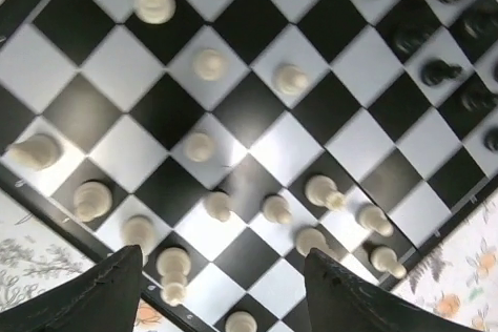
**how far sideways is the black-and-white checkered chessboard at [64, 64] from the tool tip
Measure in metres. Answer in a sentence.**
The lateral move that lines the hand up with the black-and-white checkered chessboard is 0.081 m to the left.

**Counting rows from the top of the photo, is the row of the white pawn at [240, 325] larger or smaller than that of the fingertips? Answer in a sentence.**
The row number is larger for the white pawn at [240, 325].

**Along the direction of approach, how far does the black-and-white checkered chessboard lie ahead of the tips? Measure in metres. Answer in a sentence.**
Only counting the approach direction, the black-and-white checkered chessboard is forward of the fingertip plane by 0.106 m.

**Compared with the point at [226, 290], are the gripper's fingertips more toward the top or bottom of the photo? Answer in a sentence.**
The gripper's fingertips are closer to the top edge than the point at [226, 290].

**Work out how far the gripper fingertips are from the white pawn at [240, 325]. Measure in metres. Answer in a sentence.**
Right now, the white pawn at [240, 325] is 0.121 m from the gripper tips.

